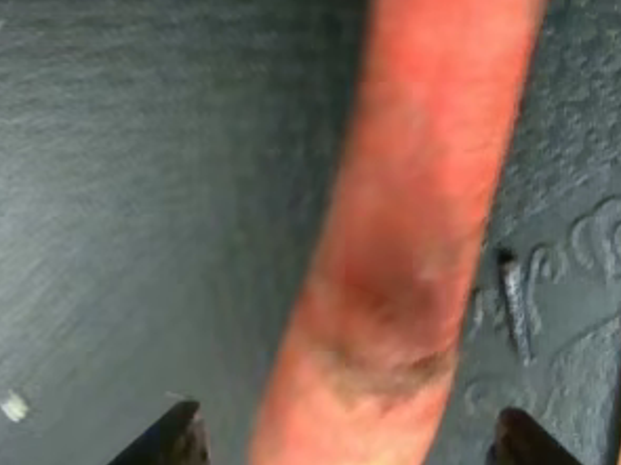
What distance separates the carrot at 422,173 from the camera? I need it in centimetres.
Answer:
9.2 cm
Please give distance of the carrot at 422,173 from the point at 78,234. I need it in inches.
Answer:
2.9 in
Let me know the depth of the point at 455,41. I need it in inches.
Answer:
3.3 in
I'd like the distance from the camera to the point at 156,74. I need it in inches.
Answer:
4.4 in
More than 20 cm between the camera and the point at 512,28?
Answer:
no
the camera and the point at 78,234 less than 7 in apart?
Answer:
yes
